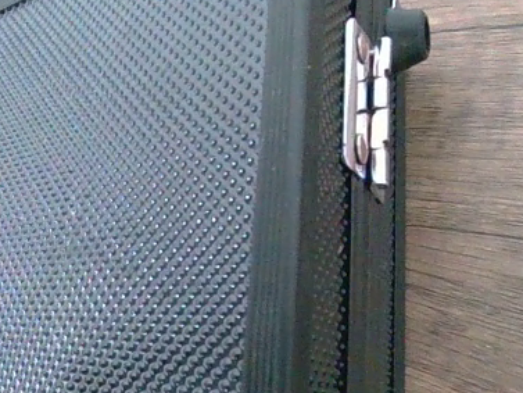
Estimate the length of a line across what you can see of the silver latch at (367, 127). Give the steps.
Actual span ≈ 2.9 cm
Edges: (367, 36), (367, 182)
Span in pixels = 182 - 36 = 146 px
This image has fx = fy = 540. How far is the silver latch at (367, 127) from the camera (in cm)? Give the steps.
Depth = focal length · actual span / span in pixels = 540 · 2.9 / 146 = 10.7 cm
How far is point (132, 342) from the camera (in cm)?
9.4
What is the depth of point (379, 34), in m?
0.110
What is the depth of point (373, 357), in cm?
9.7
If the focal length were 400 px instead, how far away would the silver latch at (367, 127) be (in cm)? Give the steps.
Depth = focal length · actual span / span in pixels = 400 · 2.9 / 146 = 7.9 cm
